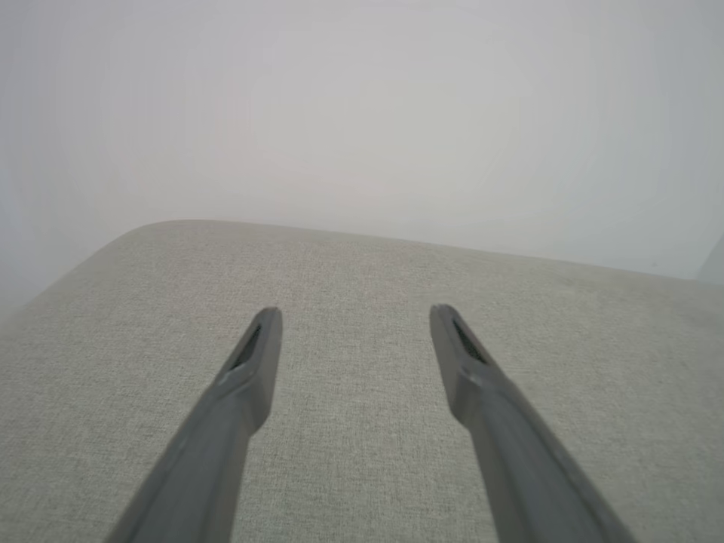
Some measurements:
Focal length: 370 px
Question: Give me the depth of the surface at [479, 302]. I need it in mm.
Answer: 377

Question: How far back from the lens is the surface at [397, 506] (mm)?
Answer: 210

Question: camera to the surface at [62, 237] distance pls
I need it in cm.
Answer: 70.6

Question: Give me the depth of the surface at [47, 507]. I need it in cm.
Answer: 18.8

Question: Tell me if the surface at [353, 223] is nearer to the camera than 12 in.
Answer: No

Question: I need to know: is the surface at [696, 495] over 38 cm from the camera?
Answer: No

